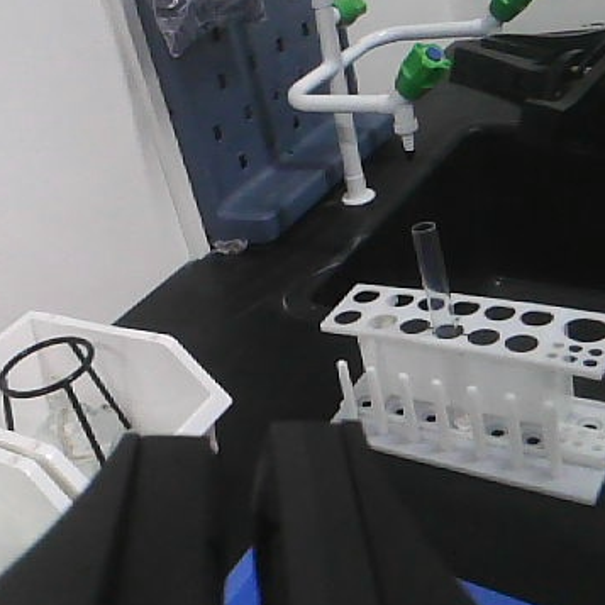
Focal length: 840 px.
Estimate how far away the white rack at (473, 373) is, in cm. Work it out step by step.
Real size ~ 13.8 cm
Edges: (459, 469), (486, 297)
Size in pixels = sqrt((486 - 459)**2 + (469 - 297)**2) = 174 px
Distance from the camera = focal length * real size / size in pixels = 840 * 13.8 / 174 = 66.6 cm
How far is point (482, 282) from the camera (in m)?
1.126
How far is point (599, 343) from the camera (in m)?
0.603
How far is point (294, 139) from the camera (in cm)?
118.4
